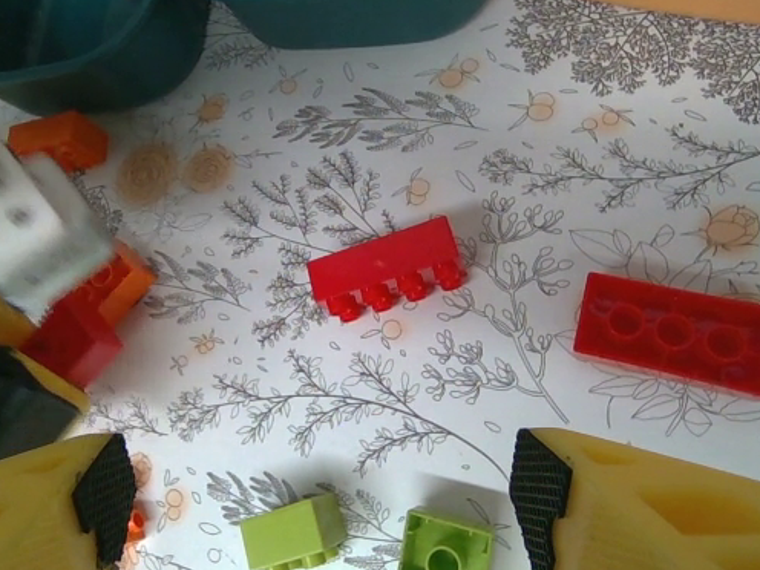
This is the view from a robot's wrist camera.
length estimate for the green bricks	4.3 centimeters
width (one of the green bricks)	2.6 centimeters
